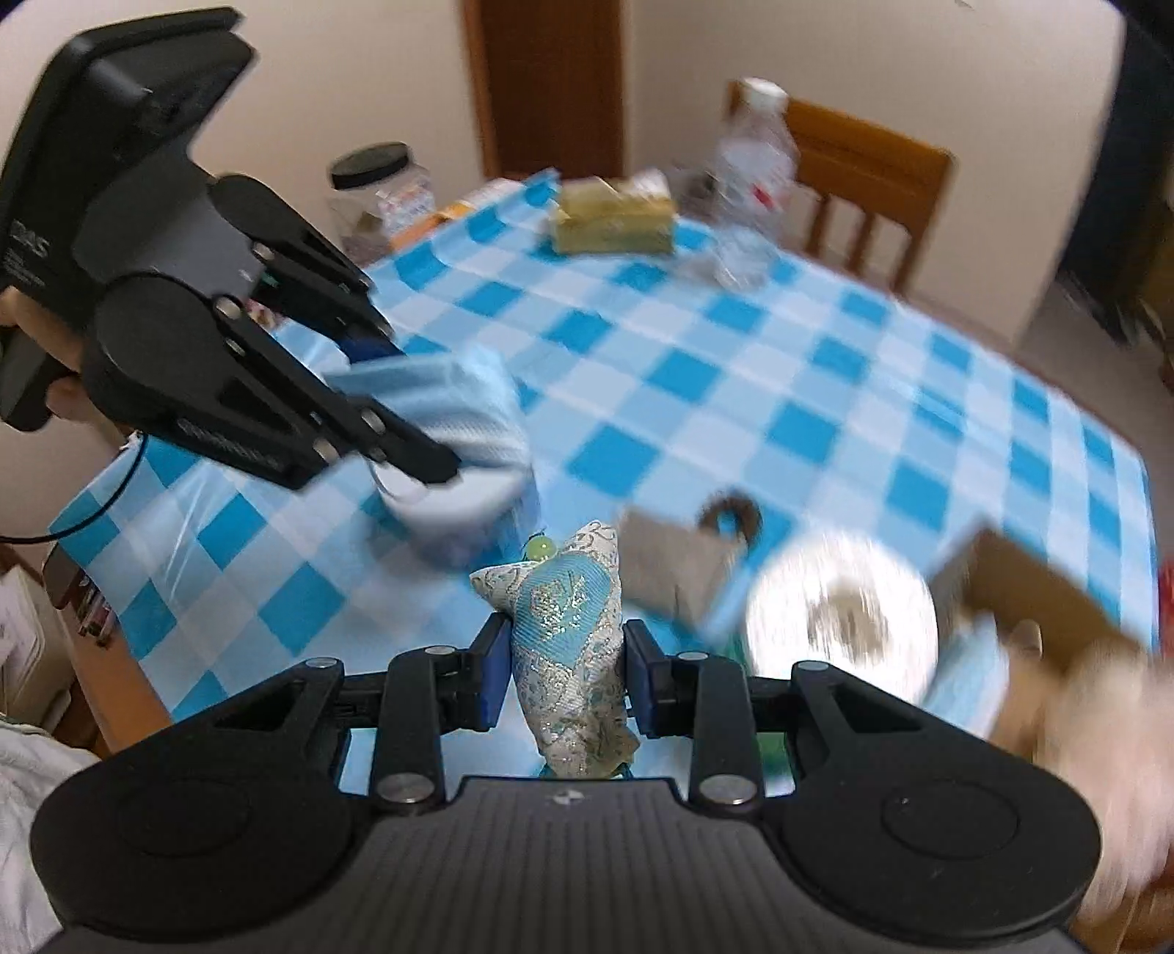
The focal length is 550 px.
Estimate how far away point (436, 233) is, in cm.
56.9
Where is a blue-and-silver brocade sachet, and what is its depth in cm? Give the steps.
Location: (560, 601)
Edge pixels: (544, 559), (626, 763)
Size in the image = sqrt((626 - 544)^2 + (763 - 559)^2) = 220 px
Physical size ≈ 5.8 cm
Depth = focal length * physical size / size in the image = 550 * 5.8 / 220 = 14.5 cm
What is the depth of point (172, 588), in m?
0.36
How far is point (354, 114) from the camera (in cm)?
100.6
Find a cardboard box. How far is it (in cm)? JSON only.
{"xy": [992, 574], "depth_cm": 28.0}
